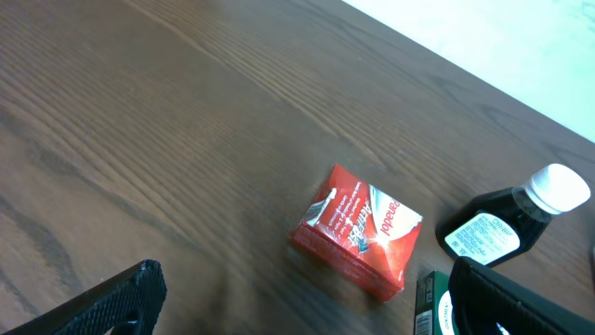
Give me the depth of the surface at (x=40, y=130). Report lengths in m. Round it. 0.23 metres
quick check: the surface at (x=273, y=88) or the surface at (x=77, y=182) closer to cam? the surface at (x=77, y=182)
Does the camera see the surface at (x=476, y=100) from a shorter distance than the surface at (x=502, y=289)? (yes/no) no
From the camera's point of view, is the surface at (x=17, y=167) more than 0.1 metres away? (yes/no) yes
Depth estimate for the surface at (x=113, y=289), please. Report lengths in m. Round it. 0.07 metres
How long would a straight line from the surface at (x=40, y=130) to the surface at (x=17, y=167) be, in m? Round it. 0.04 metres
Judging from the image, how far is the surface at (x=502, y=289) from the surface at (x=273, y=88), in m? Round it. 0.31 metres
